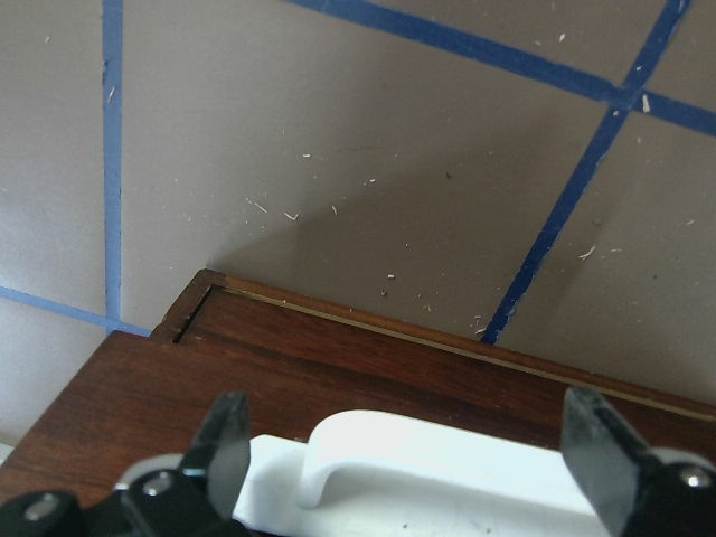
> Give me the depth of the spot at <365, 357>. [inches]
11.5 inches, roughly.
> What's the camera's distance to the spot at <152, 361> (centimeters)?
It's 25.1 centimeters away.
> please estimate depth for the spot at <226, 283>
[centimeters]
It's roughly 31.1 centimeters from the lens.
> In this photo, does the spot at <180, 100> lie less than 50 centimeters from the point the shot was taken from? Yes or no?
Yes
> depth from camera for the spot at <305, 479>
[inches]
The depth is 7.1 inches.
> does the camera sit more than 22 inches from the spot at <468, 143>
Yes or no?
No
